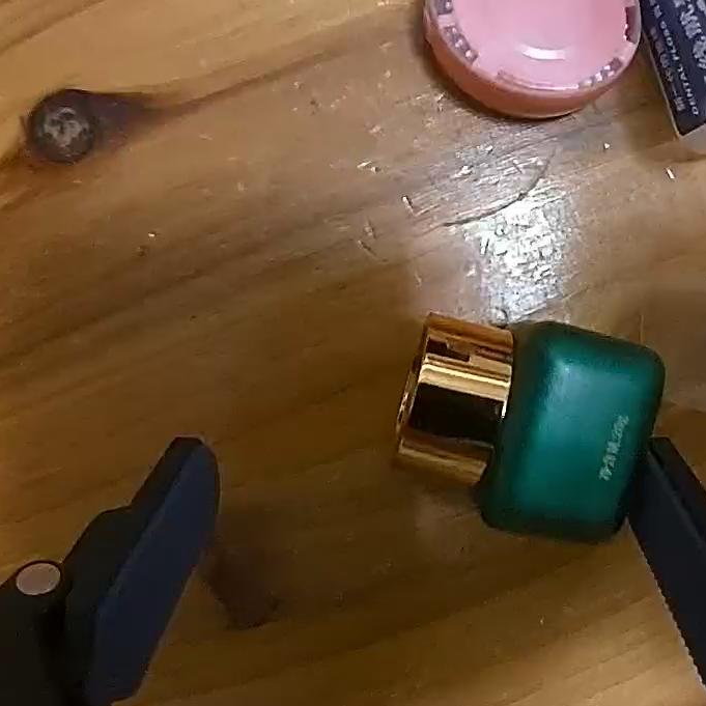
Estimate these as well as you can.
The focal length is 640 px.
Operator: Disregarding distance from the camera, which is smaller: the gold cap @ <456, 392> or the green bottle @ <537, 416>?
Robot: gold cap
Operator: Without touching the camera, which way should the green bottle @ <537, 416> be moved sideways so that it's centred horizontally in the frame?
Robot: left
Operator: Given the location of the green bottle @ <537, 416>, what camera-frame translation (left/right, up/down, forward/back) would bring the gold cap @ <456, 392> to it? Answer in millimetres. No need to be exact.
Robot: right 13, down 3, back 4
